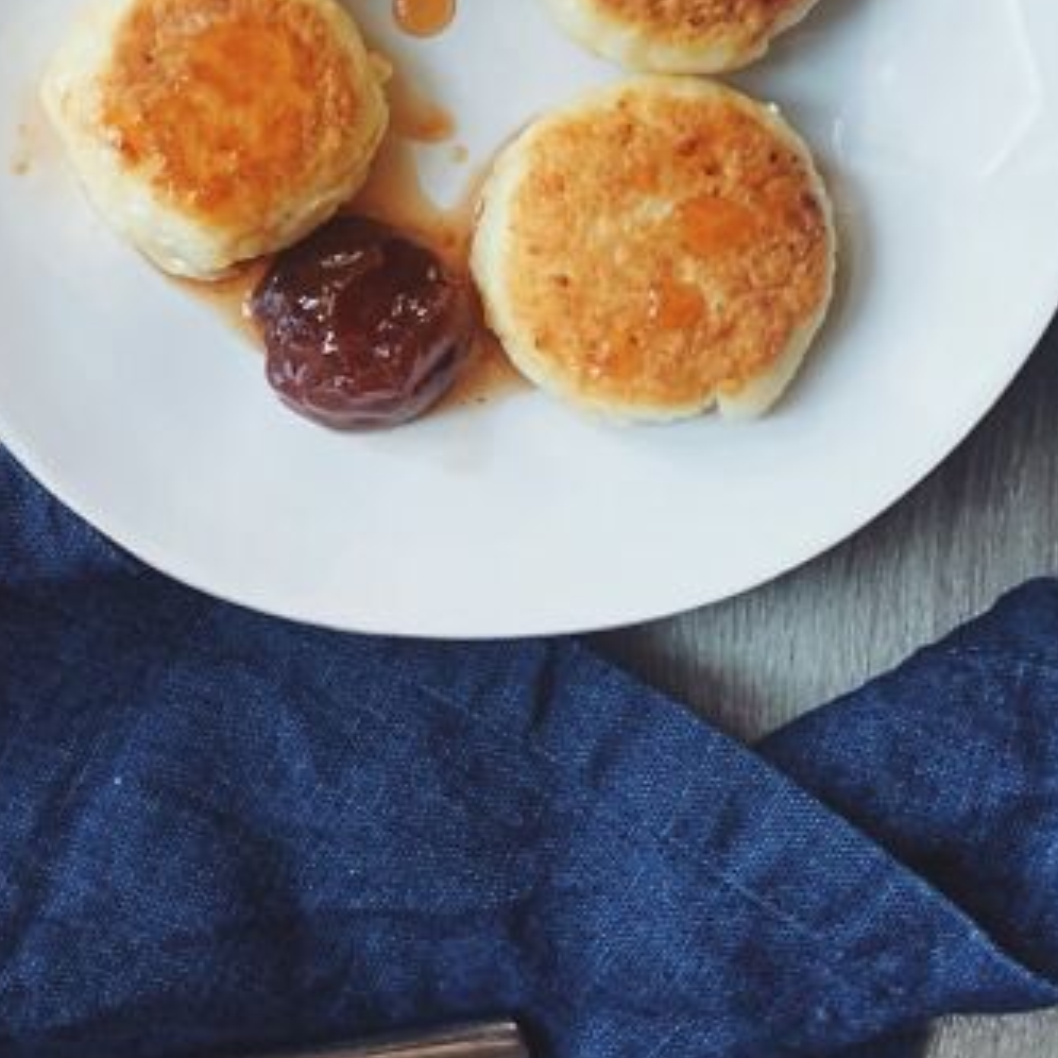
* **viewer distance to the dark jam (cm):** 66
* **the cheese pancake @ <658, 250> depth value (cm):** 65
* **camera-to-pixel <635, 485> distance (cm):** 66
